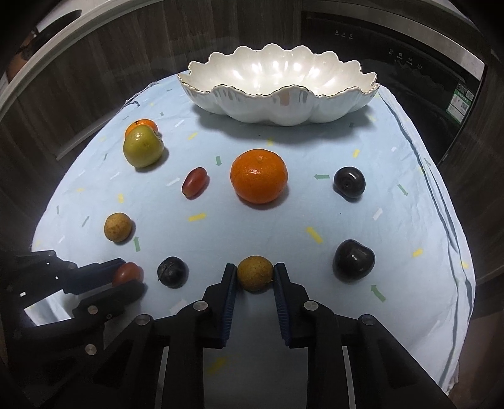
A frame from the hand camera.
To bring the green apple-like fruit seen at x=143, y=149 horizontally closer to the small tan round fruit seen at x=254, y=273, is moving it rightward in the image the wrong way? no
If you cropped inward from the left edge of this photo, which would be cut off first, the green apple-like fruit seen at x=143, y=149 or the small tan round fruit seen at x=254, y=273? the green apple-like fruit
